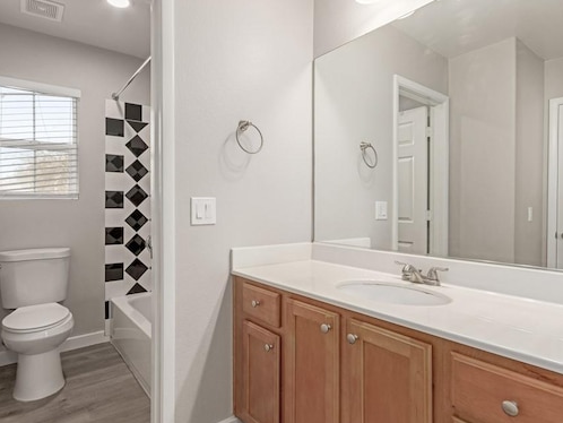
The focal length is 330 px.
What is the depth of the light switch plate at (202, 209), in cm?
158.4
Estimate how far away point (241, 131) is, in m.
1.712
